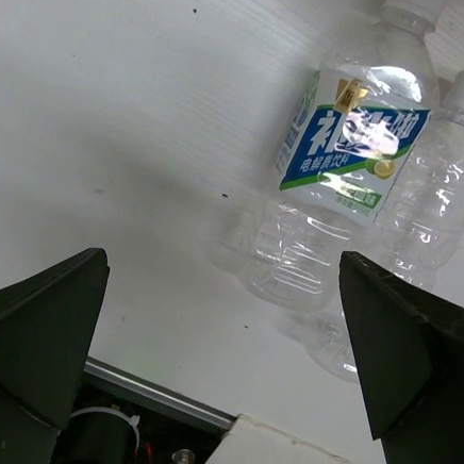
1. In which lateral direction, left or right, does the plain bottle at (441, 193) sit relative to the gripper?
(1) right
(2) left
1
2. How far laterally do the gripper fingers have to travel to be aligned with the labelled bottle at (350, 155)?
(1) 7 centimetres right
(2) 7 centimetres left
1
